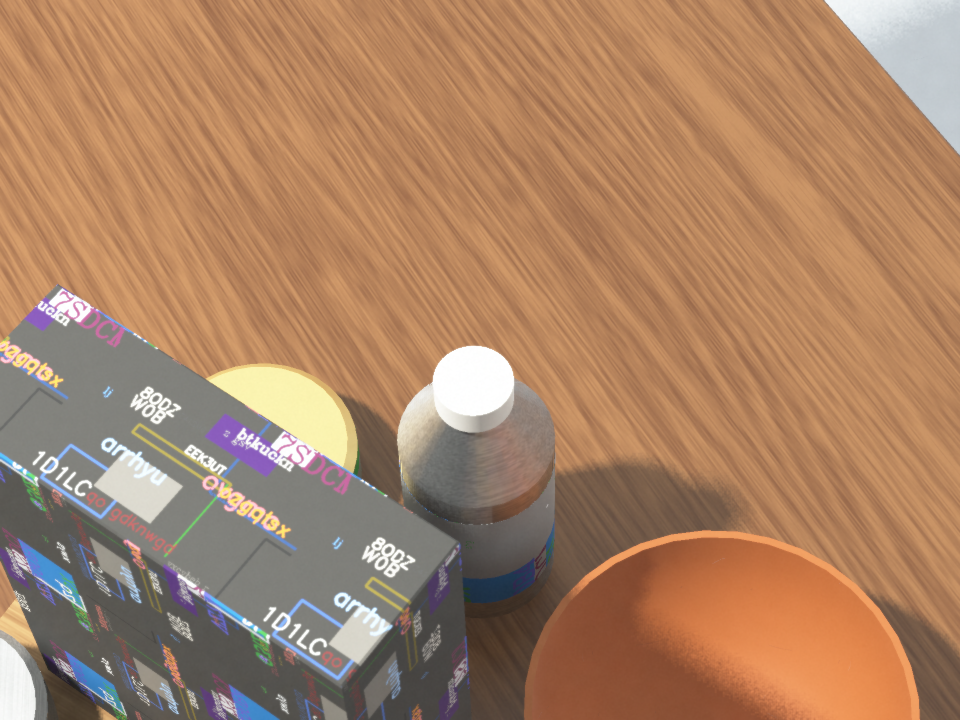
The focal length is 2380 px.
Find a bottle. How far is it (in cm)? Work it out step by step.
Position in the image: (484, 476)
Opposite edges: (401, 482), (554, 482)
Size in pixels = 554 − 401 = 153 px
True size ≈ 6.0 cm
Depth = focal length × true size ÷ size in pixels = 2380 × 6.0 ÷ 153 = 93.3 cm
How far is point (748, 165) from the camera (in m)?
1.109
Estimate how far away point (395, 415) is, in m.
1.044
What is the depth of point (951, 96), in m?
2.207
